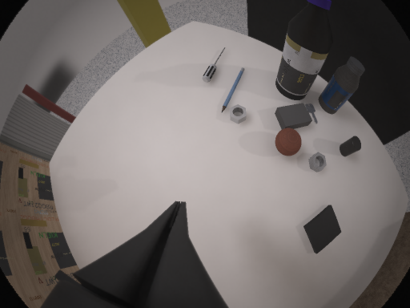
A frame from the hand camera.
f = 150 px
100 millimetres — is the key @ (311, 110) closer than that to the camera?
no
90 millimetres — is the nut @ (238, 110) closer than that to the camera?
no
180 millimetres — is the pencil @ (232, 89) closer than that to the camera?
no
70 millimetres — is the ball @ (288, 142) closer than that to the camera?
no
300 millimetres — is the block @ (293, 116) closer than that to the camera?
yes
